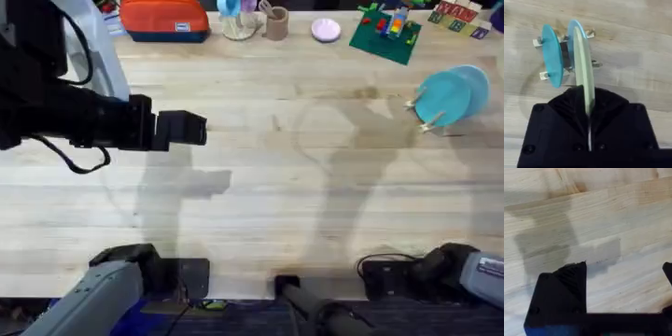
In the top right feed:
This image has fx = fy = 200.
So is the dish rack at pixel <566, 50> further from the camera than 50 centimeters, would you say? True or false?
false

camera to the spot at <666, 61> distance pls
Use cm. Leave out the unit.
47.5

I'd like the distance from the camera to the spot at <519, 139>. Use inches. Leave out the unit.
16.3

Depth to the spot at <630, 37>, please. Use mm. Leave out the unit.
451

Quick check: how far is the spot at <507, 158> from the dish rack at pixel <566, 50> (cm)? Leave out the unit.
25.1

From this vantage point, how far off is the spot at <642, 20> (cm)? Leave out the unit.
45.4

